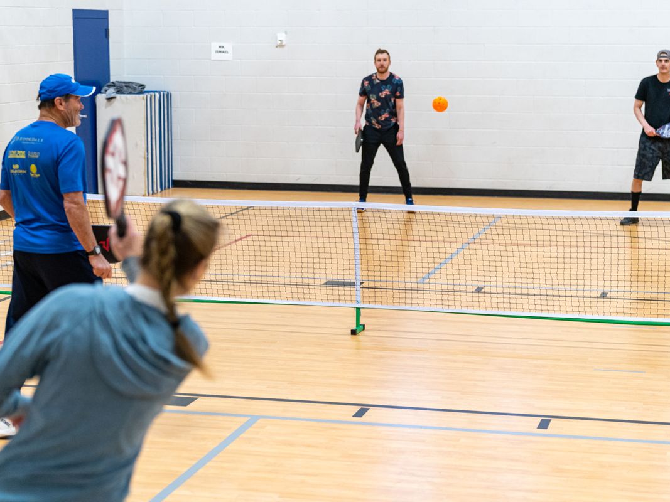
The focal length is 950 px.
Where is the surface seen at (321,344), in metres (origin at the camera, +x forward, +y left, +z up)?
(6.92, 0.10, -0.68)

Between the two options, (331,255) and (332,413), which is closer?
(332,413)

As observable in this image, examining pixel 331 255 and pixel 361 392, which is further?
pixel 331 255

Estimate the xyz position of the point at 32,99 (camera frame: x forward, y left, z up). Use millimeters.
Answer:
(13005, 4138, 2078)

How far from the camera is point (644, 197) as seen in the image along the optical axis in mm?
13859

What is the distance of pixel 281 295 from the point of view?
832 cm

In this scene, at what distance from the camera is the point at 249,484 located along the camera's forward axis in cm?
452

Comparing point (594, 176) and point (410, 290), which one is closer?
point (410, 290)

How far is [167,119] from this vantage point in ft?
48.8

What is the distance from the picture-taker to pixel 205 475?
4.61m

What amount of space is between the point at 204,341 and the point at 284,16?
12.9 m

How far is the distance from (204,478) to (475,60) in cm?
1050

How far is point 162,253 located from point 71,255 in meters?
3.00

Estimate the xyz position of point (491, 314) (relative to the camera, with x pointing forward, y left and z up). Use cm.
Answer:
(665, -111, -45)

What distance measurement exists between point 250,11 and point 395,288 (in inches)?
292

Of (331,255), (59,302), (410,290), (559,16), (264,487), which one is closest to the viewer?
(59,302)

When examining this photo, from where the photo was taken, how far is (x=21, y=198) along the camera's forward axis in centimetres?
471

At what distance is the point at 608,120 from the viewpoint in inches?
541

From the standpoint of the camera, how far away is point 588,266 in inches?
378

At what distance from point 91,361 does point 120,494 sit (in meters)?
0.35

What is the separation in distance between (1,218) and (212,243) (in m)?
11.3

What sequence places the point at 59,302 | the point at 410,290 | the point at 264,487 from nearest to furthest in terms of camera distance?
the point at 59,302
the point at 264,487
the point at 410,290

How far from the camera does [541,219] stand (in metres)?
13.0
